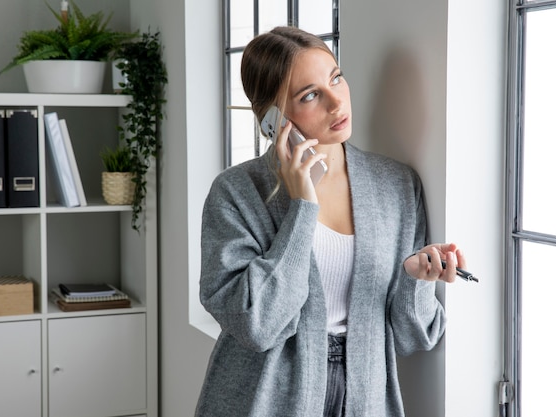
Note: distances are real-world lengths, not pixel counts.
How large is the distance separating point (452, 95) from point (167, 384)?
196 centimetres

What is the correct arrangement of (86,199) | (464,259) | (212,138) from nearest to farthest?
(464,259) → (212,138) → (86,199)

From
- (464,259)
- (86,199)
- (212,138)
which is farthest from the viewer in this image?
(86,199)

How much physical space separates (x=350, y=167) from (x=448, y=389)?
0.46m

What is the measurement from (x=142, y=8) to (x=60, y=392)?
1.45 metres

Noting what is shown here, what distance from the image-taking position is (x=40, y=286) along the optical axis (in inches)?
123

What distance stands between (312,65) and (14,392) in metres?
2.02

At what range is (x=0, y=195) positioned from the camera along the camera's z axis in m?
3.06

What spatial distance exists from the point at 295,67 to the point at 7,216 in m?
2.13

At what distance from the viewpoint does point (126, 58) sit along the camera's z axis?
3.08m

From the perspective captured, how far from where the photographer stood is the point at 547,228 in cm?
158

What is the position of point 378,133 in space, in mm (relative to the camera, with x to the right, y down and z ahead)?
(213, -159, 1857)

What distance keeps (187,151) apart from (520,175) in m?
1.44

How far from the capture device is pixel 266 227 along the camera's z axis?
1672 millimetres

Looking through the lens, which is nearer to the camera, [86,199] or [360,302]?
[360,302]

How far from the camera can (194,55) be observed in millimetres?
2859

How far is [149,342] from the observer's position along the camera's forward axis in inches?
128

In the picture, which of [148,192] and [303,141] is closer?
[303,141]

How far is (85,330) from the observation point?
10.4 feet

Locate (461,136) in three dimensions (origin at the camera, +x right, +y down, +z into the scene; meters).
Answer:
(0.34, -0.13, 1.63)

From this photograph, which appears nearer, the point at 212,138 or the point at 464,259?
the point at 464,259

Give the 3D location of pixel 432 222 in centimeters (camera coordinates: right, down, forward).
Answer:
(30, 3, 169)

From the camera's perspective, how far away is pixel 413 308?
1.59m
